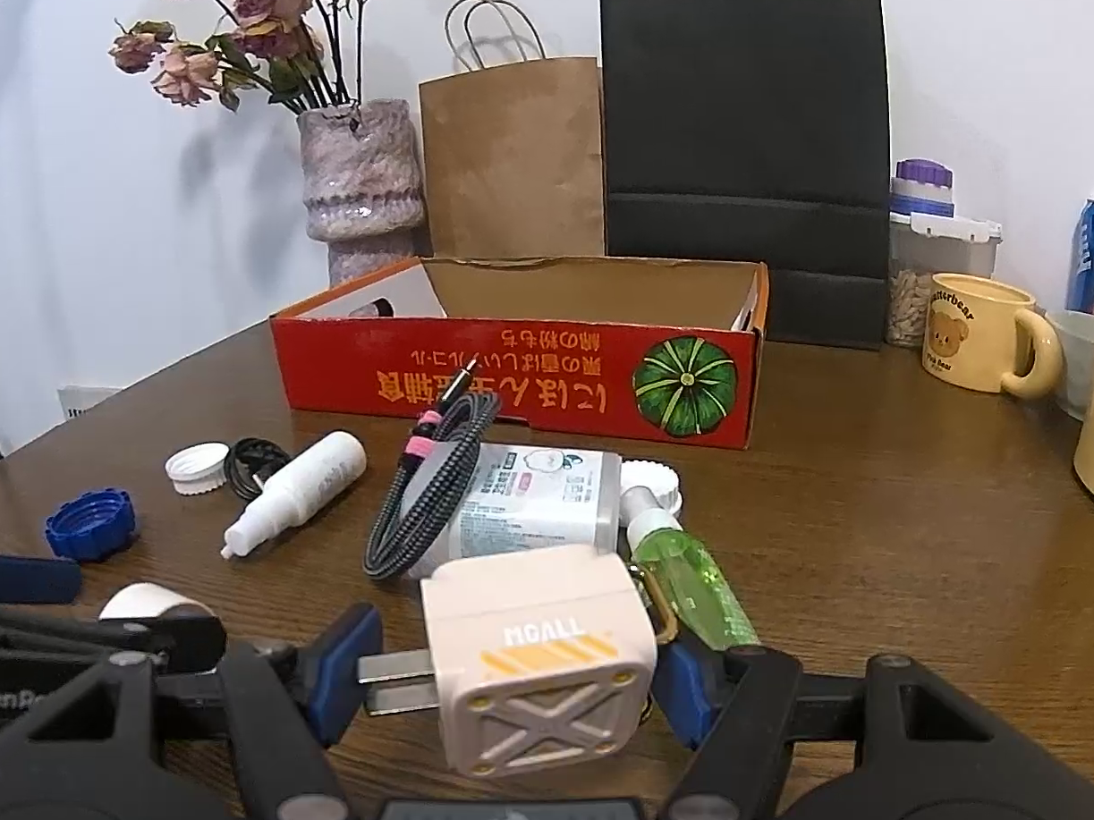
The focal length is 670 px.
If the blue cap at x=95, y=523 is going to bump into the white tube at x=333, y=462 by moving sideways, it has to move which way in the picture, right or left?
right
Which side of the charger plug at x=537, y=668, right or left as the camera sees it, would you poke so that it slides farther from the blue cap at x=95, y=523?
left
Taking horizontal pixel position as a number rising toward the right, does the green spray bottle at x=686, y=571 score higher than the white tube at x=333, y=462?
yes
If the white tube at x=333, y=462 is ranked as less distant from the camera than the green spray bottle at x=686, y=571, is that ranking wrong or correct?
wrong
